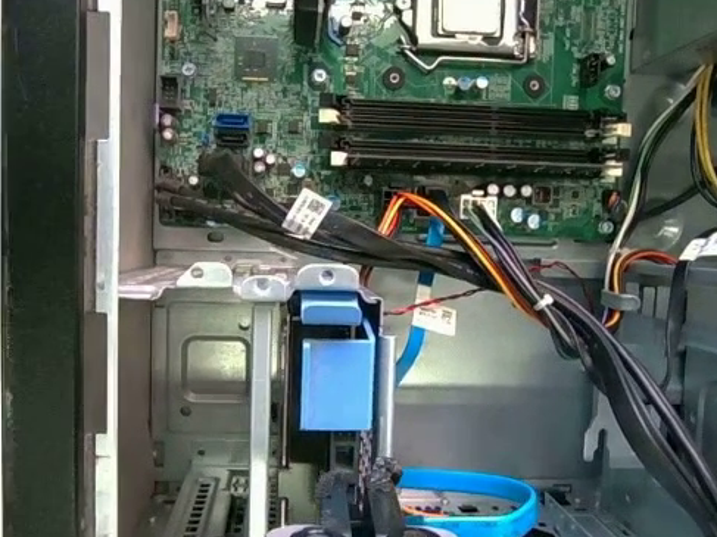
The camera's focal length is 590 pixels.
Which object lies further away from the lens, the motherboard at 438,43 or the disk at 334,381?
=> the motherboard
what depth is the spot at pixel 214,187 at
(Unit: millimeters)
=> 285 millimeters
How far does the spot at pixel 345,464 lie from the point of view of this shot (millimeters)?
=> 173 millimeters
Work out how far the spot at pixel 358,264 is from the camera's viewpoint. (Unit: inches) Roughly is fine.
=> 10 inches
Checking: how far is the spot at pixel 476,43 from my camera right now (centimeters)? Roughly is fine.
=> 30 centimeters
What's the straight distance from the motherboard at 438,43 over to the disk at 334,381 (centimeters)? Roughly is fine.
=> 21 centimeters
